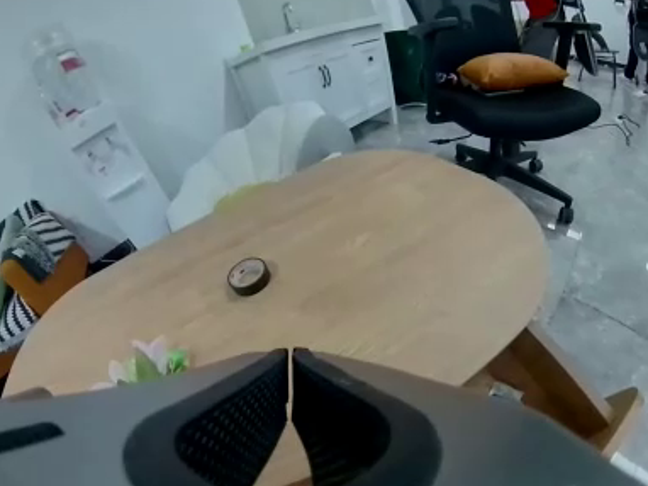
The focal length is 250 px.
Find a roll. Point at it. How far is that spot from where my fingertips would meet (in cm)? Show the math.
Where the fingertips would meet: pixel (278, 347), depth: about 10.7 cm
Roll: pixel (250, 276), depth: about 33.1 cm
Ahead = object depth - fingertip depth = 33.1 - 10.7 = 22.4 cm
Right of the fingertips: about -5.1 cm
Down from the fingertips: about 1.2 cm
Total distance = sqrt(ahead^2 + right^2 + down^2) = sqrt(22.4^2 + (-5.1)^2 + 1.2^2) = 23.0 cm
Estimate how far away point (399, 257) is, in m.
0.299
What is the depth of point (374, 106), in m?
1.648
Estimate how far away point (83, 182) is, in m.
1.221
